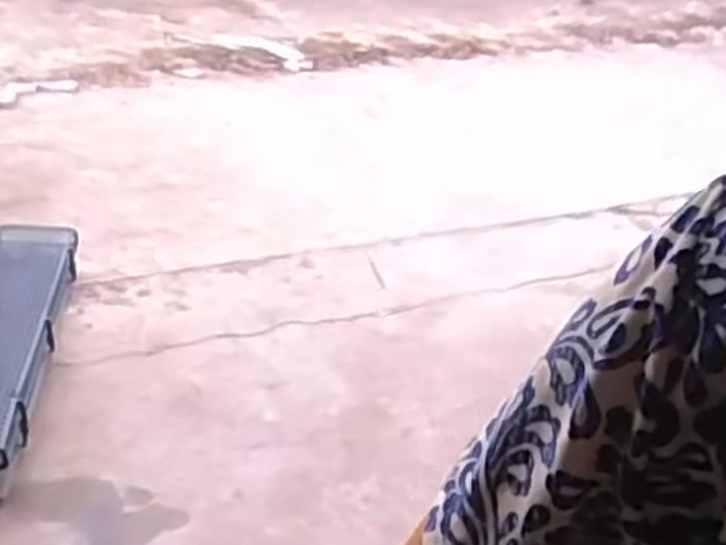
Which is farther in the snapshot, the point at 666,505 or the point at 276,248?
the point at 276,248

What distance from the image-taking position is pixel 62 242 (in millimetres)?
1854

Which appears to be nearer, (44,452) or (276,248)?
(44,452)

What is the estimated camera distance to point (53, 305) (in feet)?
5.72

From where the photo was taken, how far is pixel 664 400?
0.26 meters

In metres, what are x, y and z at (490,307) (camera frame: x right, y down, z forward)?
(0.248, 0.069, 1.920)

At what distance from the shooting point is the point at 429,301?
76.32 inches

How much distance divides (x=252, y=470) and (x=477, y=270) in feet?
2.46

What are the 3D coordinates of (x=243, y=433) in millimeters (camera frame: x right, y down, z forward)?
(-195, 263, 1595)

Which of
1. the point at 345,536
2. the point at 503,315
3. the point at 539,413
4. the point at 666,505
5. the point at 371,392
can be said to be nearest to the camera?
the point at 666,505

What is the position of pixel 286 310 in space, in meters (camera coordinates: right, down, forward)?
(-0.144, 0.072, 1.836)

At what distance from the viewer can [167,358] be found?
1.71 meters

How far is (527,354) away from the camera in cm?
175.3

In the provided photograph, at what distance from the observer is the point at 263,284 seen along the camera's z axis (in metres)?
1.91

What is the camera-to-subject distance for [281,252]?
201.0cm

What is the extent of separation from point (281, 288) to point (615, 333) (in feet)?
5.42

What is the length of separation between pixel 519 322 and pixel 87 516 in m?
0.87

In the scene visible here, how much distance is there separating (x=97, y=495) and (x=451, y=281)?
0.88 m

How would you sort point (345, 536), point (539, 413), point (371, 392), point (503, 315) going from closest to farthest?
point (539, 413), point (345, 536), point (371, 392), point (503, 315)

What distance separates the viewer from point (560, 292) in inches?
77.00

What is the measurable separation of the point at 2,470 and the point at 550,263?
3.871ft

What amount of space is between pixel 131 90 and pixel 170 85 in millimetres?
115

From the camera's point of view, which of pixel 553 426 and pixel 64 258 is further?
pixel 64 258
